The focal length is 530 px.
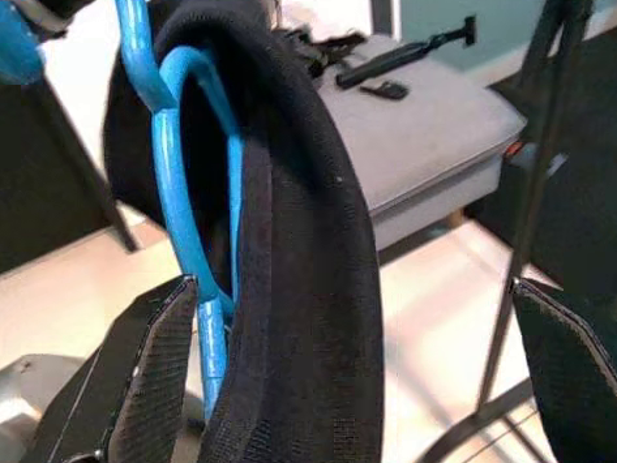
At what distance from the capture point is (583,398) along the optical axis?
3.25 inches

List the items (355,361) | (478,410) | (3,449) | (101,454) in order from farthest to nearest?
(478,410) → (3,449) → (355,361) → (101,454)

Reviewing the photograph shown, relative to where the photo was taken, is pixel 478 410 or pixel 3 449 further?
pixel 478 410

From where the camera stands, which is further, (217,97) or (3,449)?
(3,449)

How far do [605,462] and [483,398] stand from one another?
804 mm

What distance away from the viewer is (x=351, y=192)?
15.4cm

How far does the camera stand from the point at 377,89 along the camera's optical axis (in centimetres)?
108.8

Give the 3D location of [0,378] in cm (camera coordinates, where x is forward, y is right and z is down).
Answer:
(37.6, -21.8, 10.4)

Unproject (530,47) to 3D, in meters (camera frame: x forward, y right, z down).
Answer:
(0.420, 0.179, -0.148)

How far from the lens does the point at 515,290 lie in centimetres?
11.0

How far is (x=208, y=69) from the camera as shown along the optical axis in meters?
0.165

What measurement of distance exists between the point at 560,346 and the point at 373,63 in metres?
1.113

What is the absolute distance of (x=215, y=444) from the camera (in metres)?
0.118

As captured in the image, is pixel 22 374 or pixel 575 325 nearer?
pixel 575 325

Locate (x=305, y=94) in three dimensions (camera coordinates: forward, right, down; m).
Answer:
(0.153, -0.001, -0.040)

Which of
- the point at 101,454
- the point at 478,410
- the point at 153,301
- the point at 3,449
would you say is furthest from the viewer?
the point at 478,410

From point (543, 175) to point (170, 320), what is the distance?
0.498 metres

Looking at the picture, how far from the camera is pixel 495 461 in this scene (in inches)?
36.19

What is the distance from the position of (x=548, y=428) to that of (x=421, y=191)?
912 mm

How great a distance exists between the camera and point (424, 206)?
103.4cm

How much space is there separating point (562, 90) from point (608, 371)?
1.380ft

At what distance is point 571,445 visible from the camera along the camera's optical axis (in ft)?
0.281
